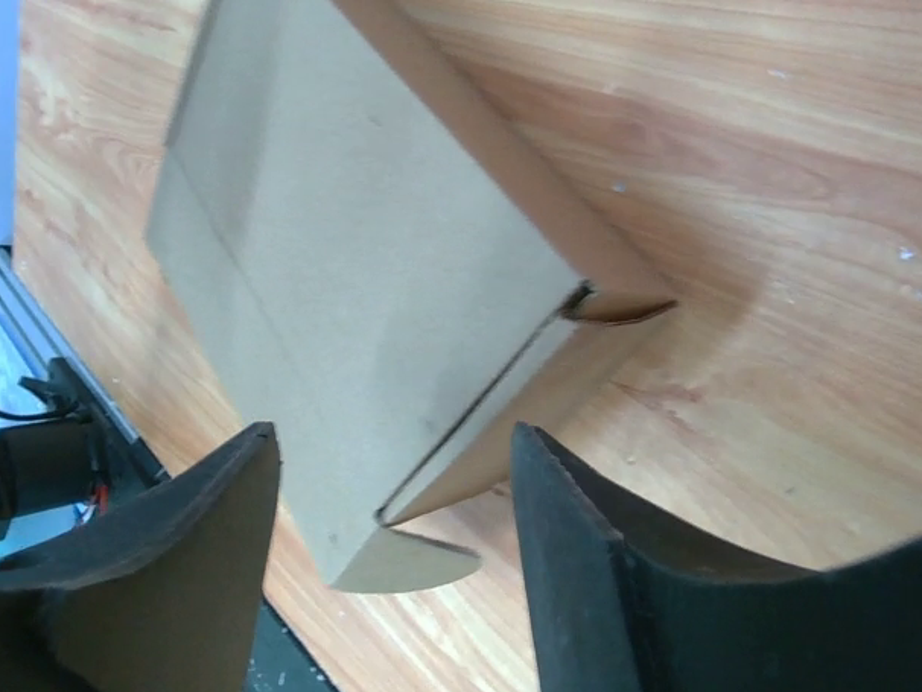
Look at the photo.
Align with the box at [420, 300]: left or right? Right.
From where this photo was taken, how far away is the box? 0.168 metres.
